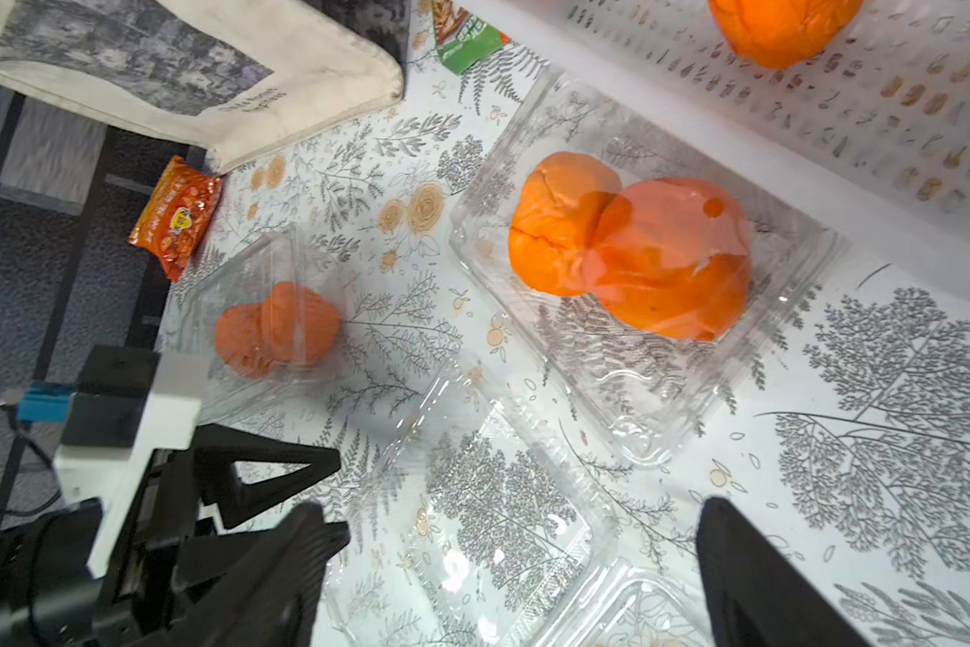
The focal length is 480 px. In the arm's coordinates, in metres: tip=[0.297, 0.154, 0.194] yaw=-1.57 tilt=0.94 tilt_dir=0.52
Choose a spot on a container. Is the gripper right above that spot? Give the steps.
Container: pixel (644, 382)
Going straight down, the gripper lands at: (718, 465)
Offset right in the image ≈ -0.034 m
Offset up in the image ≈ 0.039 m
Image right, in the arm's axes = (cos(yaw), sin(yaw)) = (cos(-1.57), sin(-1.57)) = (0.001, -1.000)
Image up, in the arm's axes = (-sin(yaw), cos(yaw)) = (1.000, 0.001)
Move = offset right · image right + offset up · image up = -0.034 · (0.001, -1.000) + 0.039 · (1.000, 0.001) = (0.039, 0.034) m
Target = tip + move = (0.297, 0.154) + (0.039, 0.034) = (0.336, 0.188) m
Length of the move = √(0.039² + 0.034²) = 0.052 m
Lined up (within 0.02 m)? 0.052 ≥ 0.02, so no
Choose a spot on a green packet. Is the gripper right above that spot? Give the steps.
Green packet: pixel (467, 39)
Going straight down, the gripper lands at: (718, 465)
Offset right in the image ≈ -0.158 m
Offset up in the image ≈ 0.304 m
Image right, in the arm's axes = (cos(yaw), sin(yaw)) = (cos(-1.57), sin(-1.57)) = (0.001, -1.000)
Image up, in the arm's axes = (-sin(yaw), cos(yaw)) = (1.000, 0.001)
Move = offset right · image right + offset up · image up = -0.158 · (0.001, -1.000) + 0.304 · (1.000, 0.001) = (0.304, 0.158) m
Target = tip + move = (0.297, 0.154) + (0.304, 0.158) = (0.601, 0.312) m
Length of the move = √(0.304² + 0.158²) = 0.343 m
Lined up (within 0.02 m)? 0.343 ≥ 0.02, so no
